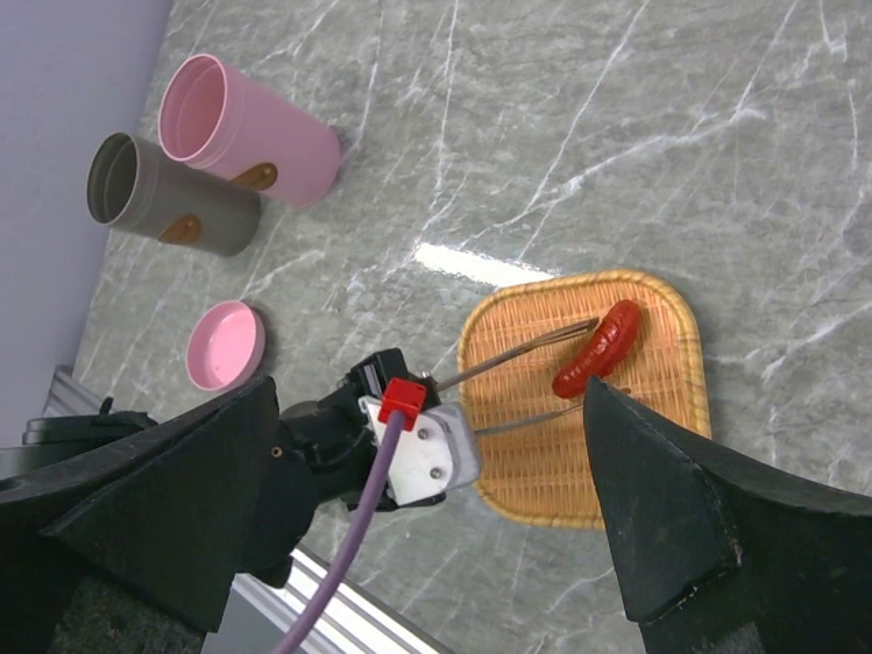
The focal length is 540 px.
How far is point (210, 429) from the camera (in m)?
0.108
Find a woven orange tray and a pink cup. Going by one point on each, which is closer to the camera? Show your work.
Woven orange tray: at (537, 483), depth ≈ 44.4 cm
Pink cup: at (225, 126), depth ≈ 49.0 cm
Compare the depths: 44.4 < 49.0
Closer to the camera: woven orange tray
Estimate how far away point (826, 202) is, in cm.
37.7
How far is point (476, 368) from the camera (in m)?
0.463
